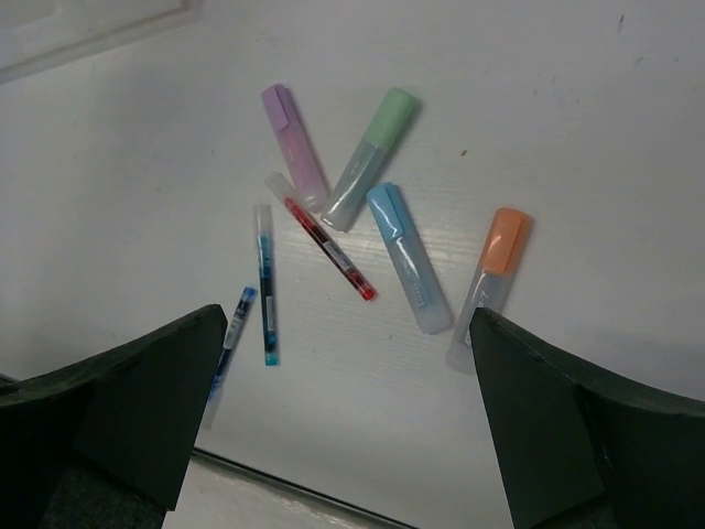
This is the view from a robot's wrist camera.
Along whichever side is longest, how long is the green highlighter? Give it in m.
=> 0.118
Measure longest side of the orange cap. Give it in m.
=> 0.044
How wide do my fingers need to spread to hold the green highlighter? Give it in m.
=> 0.023
